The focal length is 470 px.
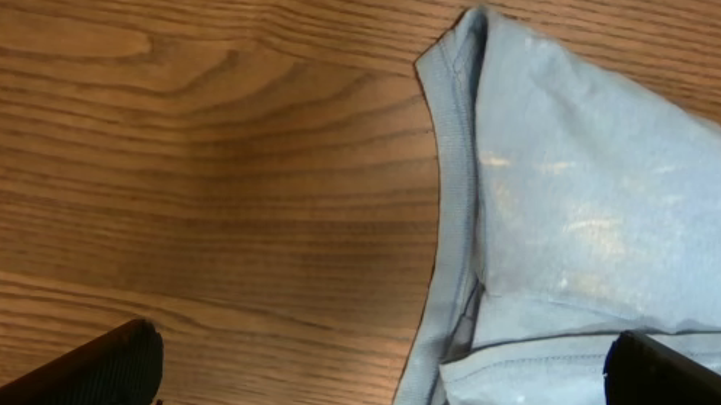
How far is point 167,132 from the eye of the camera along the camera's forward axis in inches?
8.69

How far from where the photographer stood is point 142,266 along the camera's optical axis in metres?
0.235

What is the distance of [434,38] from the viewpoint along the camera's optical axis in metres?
0.206

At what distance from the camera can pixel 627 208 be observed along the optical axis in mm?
208

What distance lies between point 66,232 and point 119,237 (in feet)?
0.084

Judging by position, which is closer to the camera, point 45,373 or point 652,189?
point 45,373

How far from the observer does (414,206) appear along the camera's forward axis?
0.728 ft

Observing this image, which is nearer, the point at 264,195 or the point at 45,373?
the point at 45,373

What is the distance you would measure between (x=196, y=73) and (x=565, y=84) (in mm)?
165

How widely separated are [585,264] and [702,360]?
7.4cm

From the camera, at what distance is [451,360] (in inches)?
8.39

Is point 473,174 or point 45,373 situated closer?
point 45,373

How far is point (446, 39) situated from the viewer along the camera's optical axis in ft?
0.669

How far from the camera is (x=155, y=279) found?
0.236 metres

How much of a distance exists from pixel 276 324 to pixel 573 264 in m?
0.145

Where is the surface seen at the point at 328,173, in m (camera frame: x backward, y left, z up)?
(-0.221, 0.014, 0.014)

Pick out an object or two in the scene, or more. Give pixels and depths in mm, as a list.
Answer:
- shirt [604,238]: 212 mm

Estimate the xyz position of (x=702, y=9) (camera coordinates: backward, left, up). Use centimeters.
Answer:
(-19.8, -15.4, 8.7)
